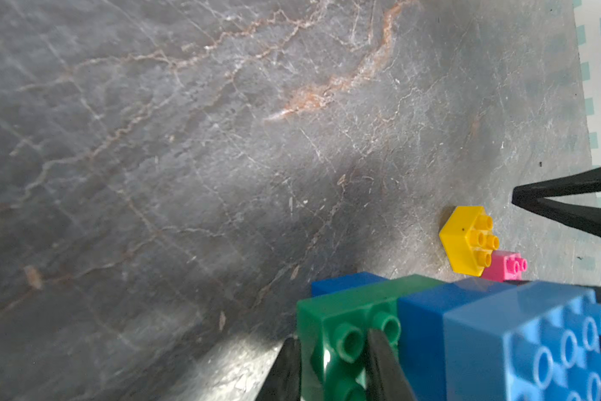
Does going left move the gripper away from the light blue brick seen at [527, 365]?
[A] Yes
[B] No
[A] Yes
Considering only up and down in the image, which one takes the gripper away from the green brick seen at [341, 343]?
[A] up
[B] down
[B] down
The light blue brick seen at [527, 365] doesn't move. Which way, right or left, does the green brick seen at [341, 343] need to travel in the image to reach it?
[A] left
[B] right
[B] right
